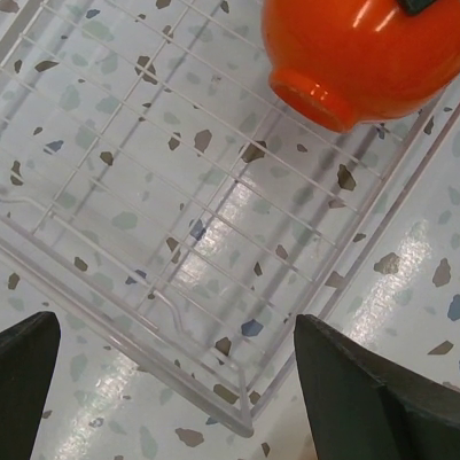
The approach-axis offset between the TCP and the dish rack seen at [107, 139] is 8.1 in.
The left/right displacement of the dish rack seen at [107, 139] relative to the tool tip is 2.4 in left.
